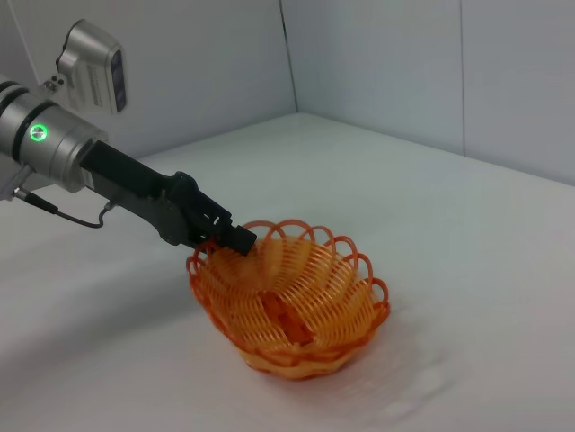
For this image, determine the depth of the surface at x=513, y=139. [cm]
58.5 cm
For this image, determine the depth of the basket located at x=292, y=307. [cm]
40.6 cm
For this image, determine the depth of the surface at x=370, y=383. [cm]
33.1 cm
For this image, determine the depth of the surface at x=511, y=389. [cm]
30.8 cm
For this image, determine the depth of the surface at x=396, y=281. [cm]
42.8 cm
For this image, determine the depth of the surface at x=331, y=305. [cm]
39.3 cm
